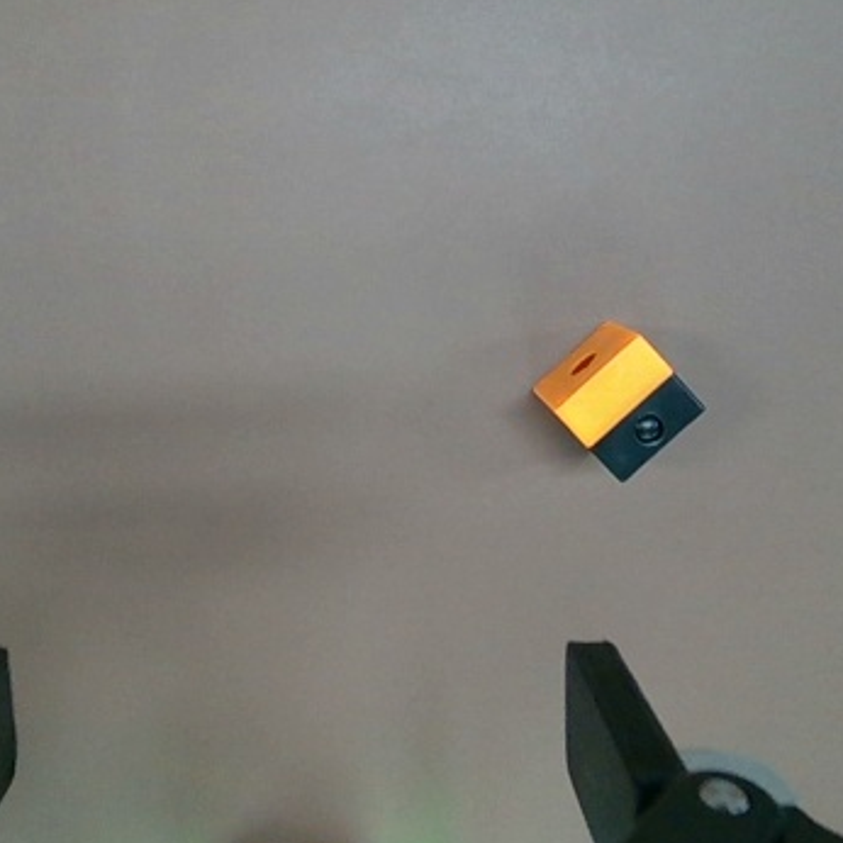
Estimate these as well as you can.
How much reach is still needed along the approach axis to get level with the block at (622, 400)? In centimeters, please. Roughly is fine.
roughly 41 centimeters
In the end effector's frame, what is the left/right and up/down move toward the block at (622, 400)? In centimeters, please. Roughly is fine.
18 centimeters right, 4 centimeters down
